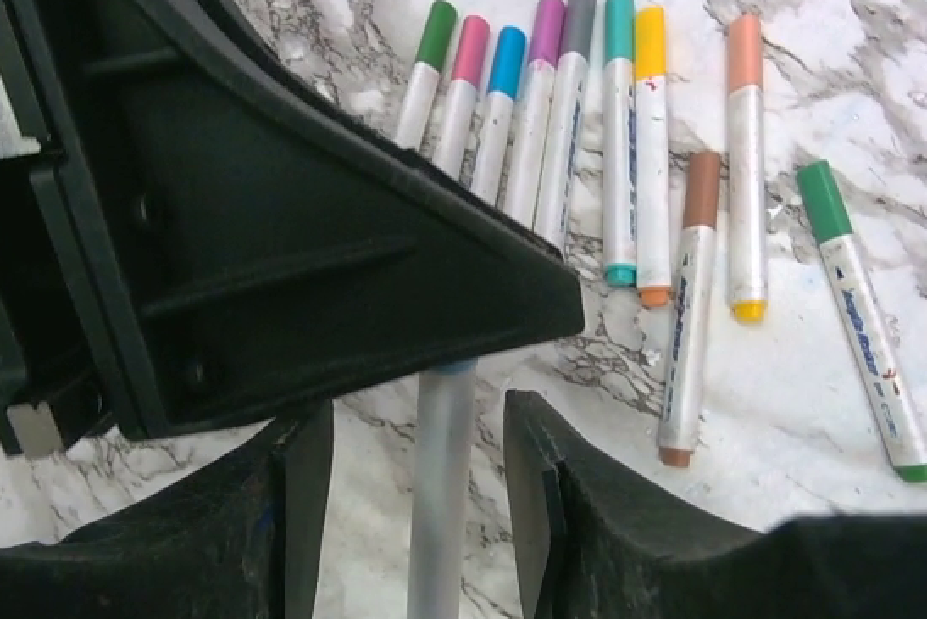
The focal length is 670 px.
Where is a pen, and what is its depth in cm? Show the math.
Location: (846, 270)
Edges: (810, 164), (918, 480)
Size in pixels = √((918 − 810)² + (480 − 164)²) = 334 px
Real size ≈ 12.1 cm
Distance = focal length × real size / size in pixels = 670 × 12.1 / 334 = 24.3 cm
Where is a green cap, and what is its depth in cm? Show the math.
Location: (821, 190)
Edges: (811, 165), (834, 236)
Size in pixels = √((834 − 811)² + (236 − 165)²) = 75 px
Real size ≈ 2.9 cm
Distance = focal length × real size / size in pixels = 670 × 2.9 / 75 = 25.9 cm
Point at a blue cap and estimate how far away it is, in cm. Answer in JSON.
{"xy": [504, 80], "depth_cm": 27.9}
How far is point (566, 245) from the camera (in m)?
0.28
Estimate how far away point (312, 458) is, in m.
0.13
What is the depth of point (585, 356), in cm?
26.9
